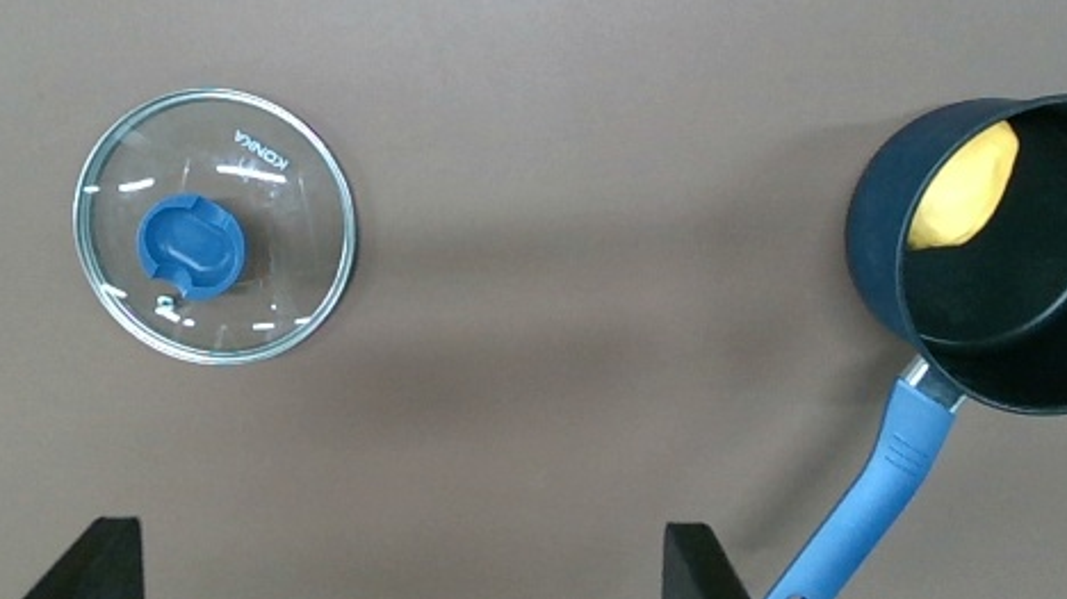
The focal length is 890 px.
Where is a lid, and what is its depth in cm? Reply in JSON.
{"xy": [215, 206], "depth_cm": 49.0}
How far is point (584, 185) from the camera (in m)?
0.536
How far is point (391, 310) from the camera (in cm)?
55.0
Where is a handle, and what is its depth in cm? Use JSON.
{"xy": [919, 422], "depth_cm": 47.2}
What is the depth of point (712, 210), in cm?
53.7
